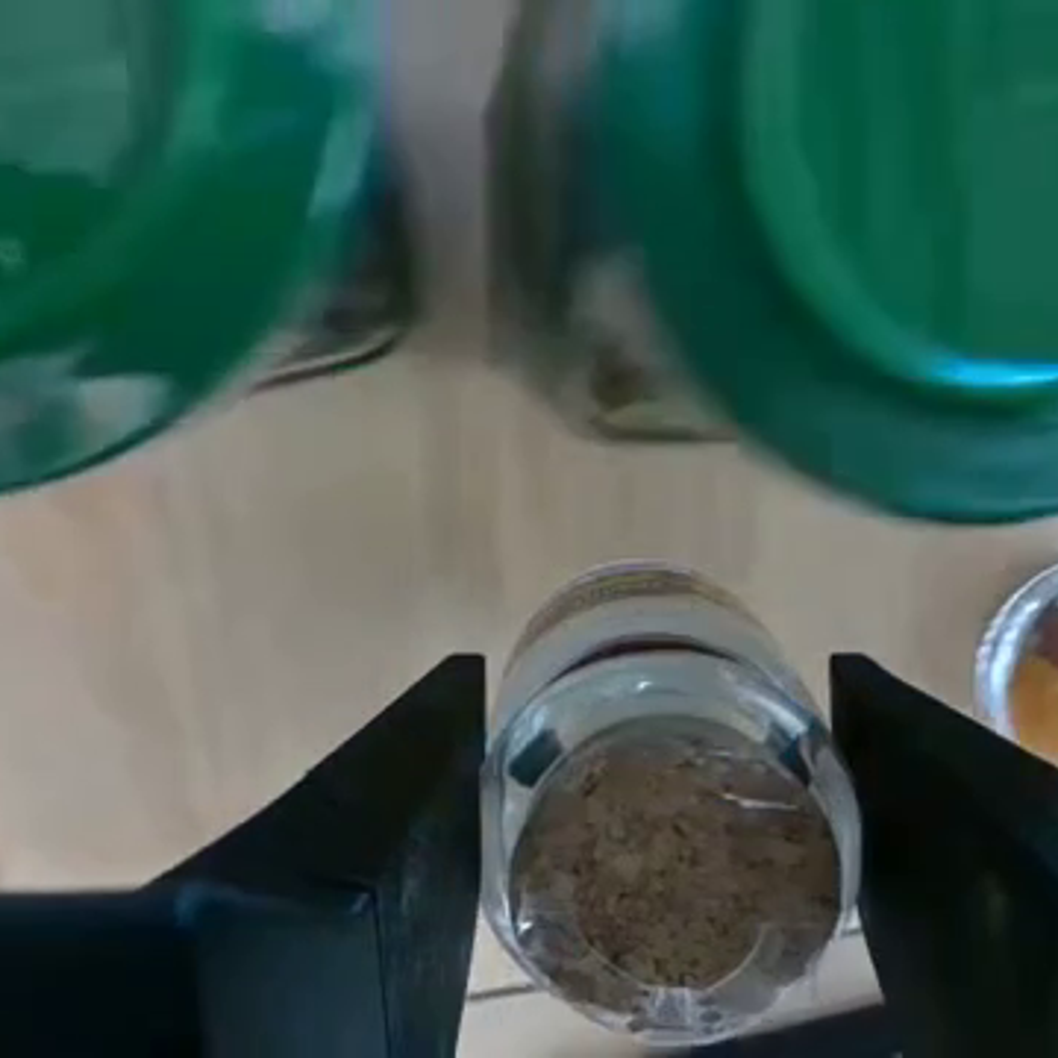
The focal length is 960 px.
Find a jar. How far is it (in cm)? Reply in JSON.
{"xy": [671, 797], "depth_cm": 7.9}
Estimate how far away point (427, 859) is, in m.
0.074
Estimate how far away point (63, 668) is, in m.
0.199
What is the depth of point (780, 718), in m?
0.085
